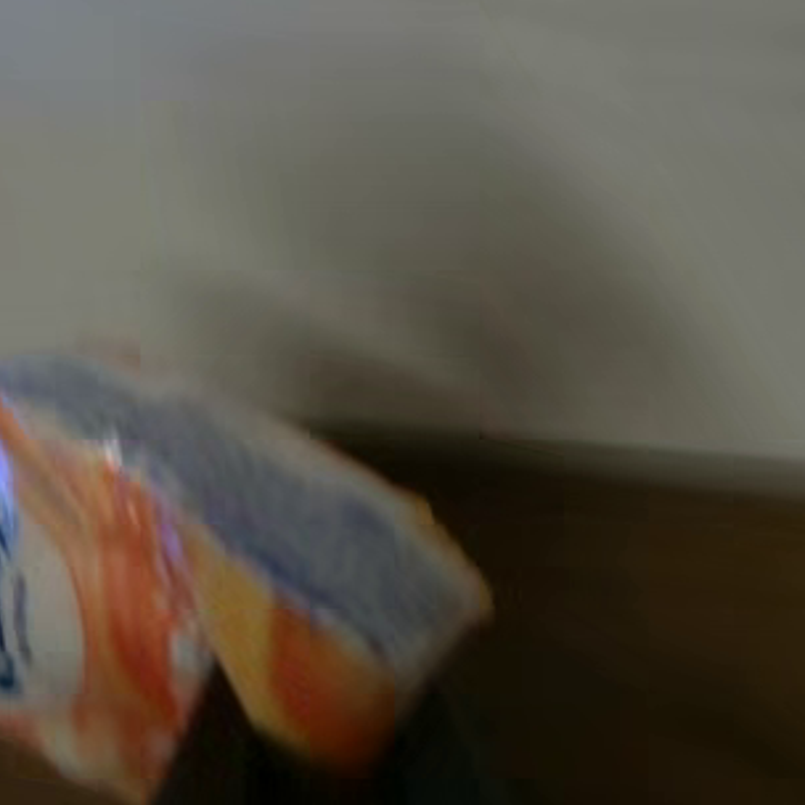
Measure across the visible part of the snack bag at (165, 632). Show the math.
True size: about 5.1 cm
Edge pixels: (103, 787), (252, 416)
Size in pixels = sqrt((252 - 103)^2 + (787 - 416)^2) = 400 px
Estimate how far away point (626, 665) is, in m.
0.253
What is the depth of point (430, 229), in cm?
19.7
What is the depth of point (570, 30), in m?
0.153
